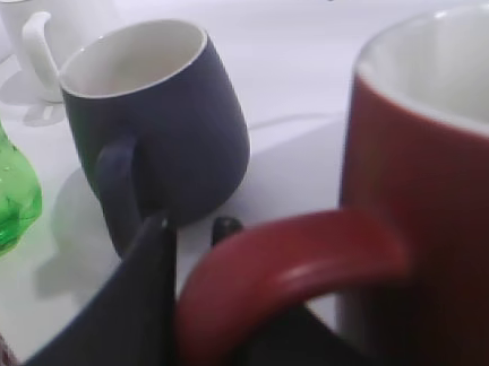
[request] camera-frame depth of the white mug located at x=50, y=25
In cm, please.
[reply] 40.4 cm
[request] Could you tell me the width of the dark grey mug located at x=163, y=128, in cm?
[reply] 8.5 cm
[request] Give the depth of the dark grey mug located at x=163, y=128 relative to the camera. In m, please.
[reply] 0.250 m
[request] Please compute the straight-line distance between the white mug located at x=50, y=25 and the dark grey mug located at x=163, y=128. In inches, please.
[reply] 7.5 in
